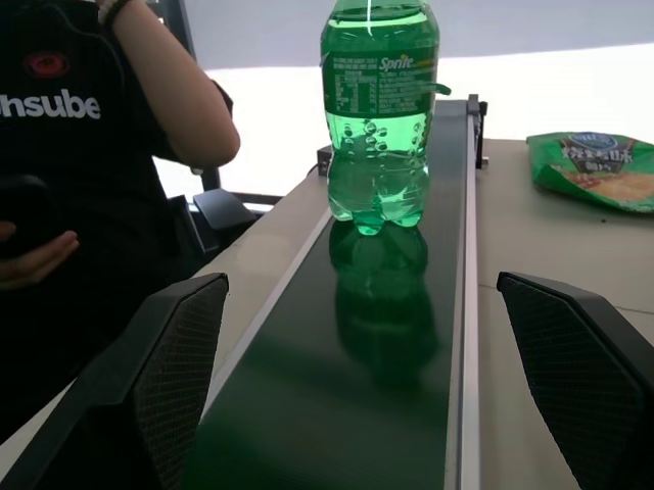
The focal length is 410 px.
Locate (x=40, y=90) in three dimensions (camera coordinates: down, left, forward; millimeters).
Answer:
(-196, 358, 499)

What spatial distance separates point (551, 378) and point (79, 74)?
61.6 centimetres

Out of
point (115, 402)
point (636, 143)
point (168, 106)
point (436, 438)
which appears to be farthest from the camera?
point (168, 106)

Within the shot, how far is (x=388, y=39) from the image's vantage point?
0.199 m

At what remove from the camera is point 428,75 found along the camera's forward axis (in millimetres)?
214

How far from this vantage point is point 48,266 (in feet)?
1.443

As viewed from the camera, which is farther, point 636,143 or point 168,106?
point 168,106

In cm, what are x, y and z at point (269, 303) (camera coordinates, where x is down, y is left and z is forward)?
(2.8, 2.8, 19.5)

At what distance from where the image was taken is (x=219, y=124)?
1.874 feet

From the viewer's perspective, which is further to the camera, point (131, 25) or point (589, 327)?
point (131, 25)

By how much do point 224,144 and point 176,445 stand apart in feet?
1.875

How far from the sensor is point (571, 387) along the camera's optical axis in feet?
0.238

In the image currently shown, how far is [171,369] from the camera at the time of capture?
0.223 feet

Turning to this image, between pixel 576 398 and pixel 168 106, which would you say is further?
pixel 168 106

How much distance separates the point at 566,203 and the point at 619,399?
0.398m

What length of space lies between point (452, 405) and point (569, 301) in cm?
7.8

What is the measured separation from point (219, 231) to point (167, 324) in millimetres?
575

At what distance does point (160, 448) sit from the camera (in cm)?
6.3

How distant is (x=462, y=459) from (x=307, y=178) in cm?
46.5

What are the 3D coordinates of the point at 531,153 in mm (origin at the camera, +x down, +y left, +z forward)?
(-111, -244, 477)

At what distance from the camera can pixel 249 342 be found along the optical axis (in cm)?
17.1

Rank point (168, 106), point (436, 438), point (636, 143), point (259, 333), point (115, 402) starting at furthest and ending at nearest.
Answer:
point (168, 106)
point (636, 143)
point (259, 333)
point (436, 438)
point (115, 402)

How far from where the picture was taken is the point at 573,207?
15.48 inches
